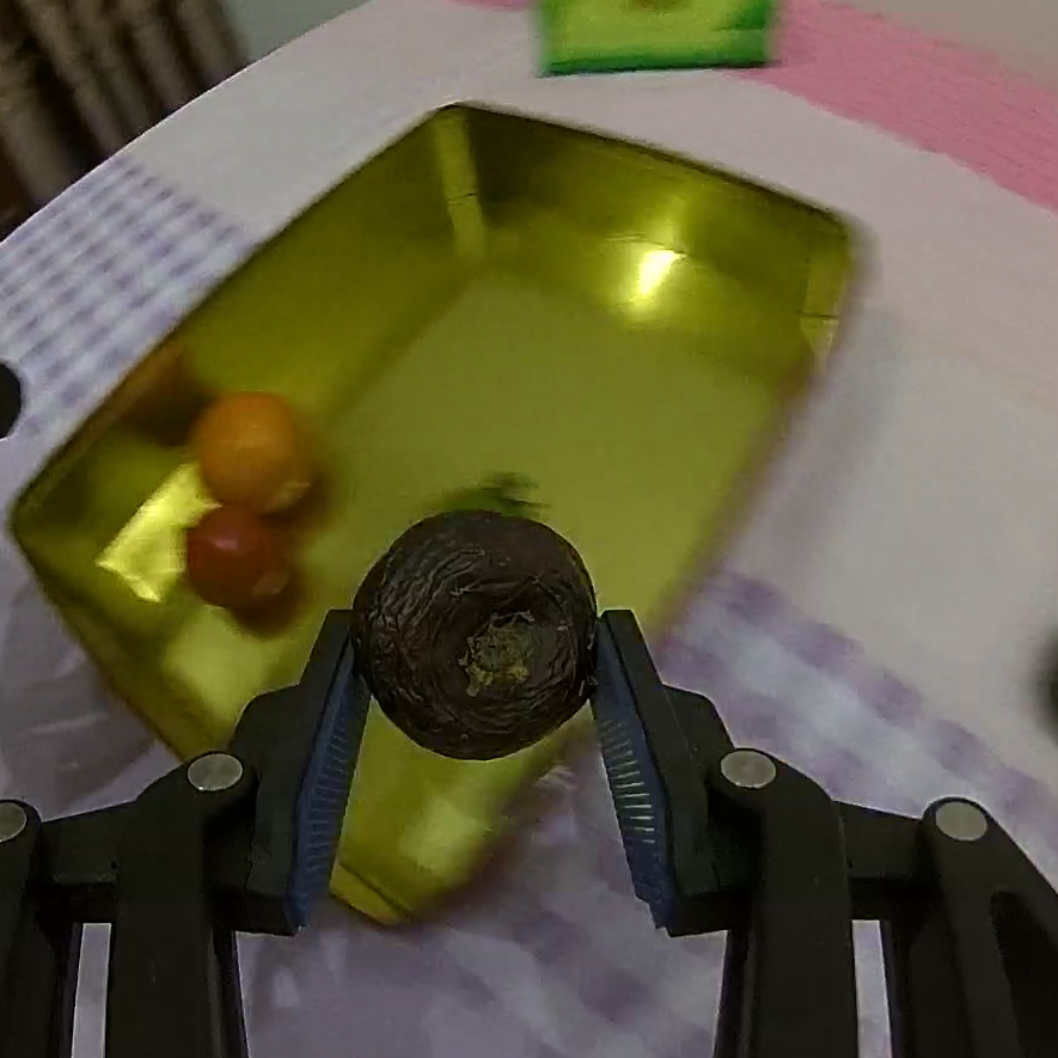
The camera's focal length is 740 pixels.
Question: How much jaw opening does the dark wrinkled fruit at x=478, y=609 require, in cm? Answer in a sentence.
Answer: The real-world width of the dark wrinkled fruit at x=478, y=609 is close to 3.7 centimetres.

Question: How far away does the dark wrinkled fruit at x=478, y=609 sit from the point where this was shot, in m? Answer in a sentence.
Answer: The distance between the lens and the dark wrinkled fruit at x=478, y=609 is 0.109 metres.

